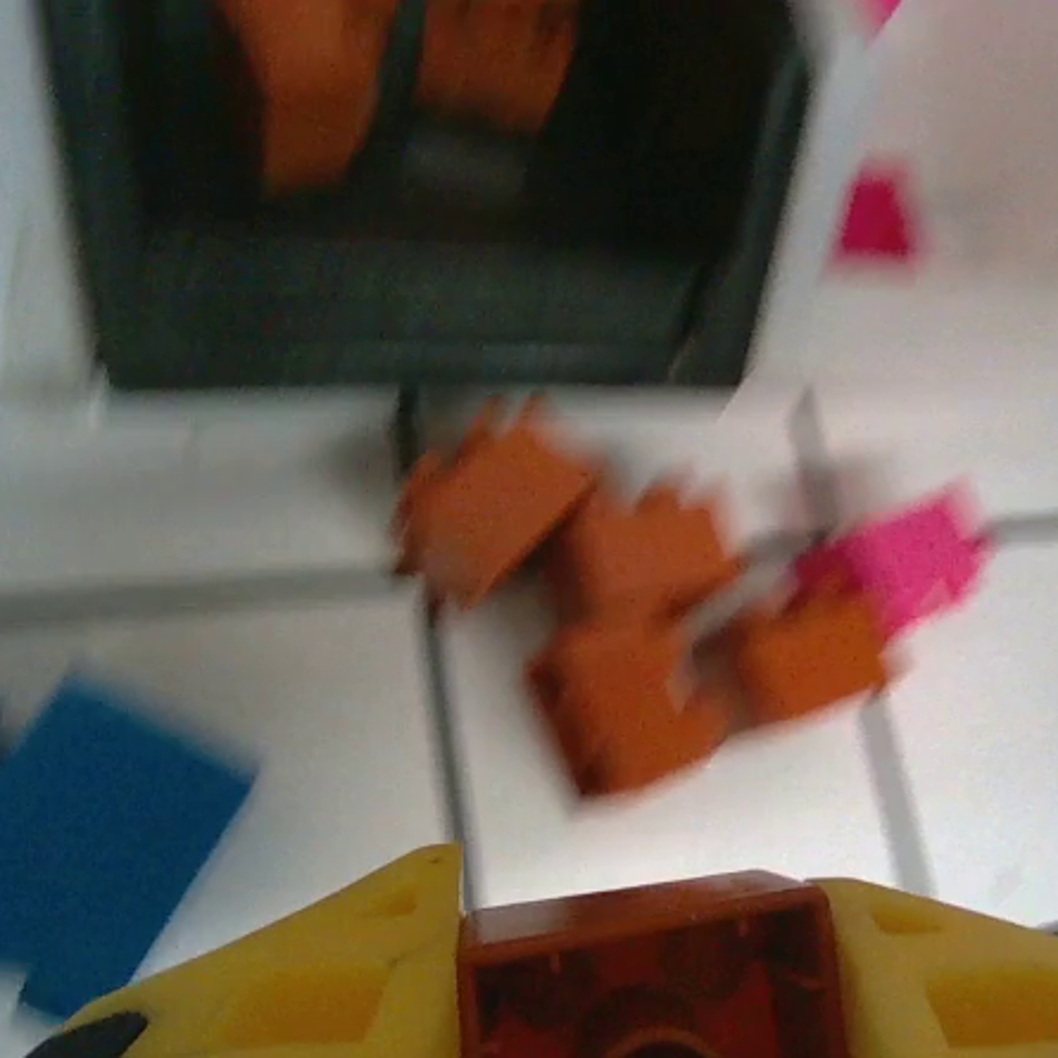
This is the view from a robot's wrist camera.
For my lab report, what is the width of the orange-brown brick at (479, 509), in cm? Just the number.
=> 2.5
What's the z-distance of the orange-brown brick at (479, 509) from the camera, in cm? Just the number.
=> 16.8
